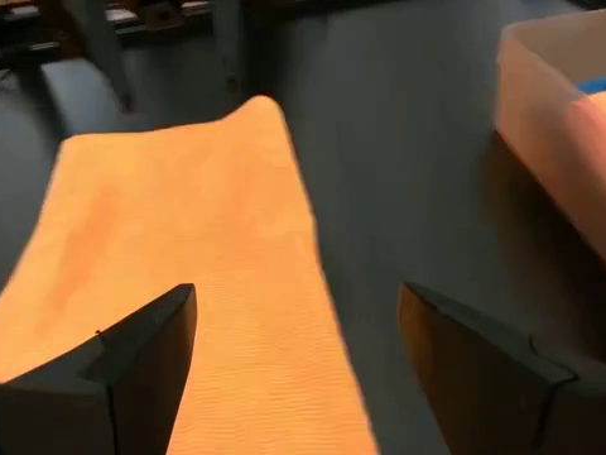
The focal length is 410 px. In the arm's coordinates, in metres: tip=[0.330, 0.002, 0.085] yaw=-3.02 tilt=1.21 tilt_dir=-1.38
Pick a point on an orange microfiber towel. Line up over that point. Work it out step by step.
Orange microfiber towel: at (174, 209)
Going straight down, the gripper lands at: (318, 437)
Gap right in the image: about -0.085 m
Gap up in the image: about 0.159 m
Image right, in the arm's axes = (cos(yaw), sin(yaw)) = (cos(-3.02), sin(-3.02)) = (-0.993, -0.121)
Image up, in the arm's axes = (-sin(yaw), cos(yaw)) = (0.121, -0.993)
Move = gap right * image right + gap up * image up = -0.085 * (-0.993, -0.121) + 0.159 * (0.121, -0.993) = (0.104, -0.148) m
Target = tip + move = (0.330, 0.002) + (0.104, -0.148) = (0.434, -0.146) m
Distance to move = sqrt(0.104^2 + (-0.148)^2) = 0.181 m
Lined up to begin with (within 0.02 m)? 0.181 >= 0.02, so no
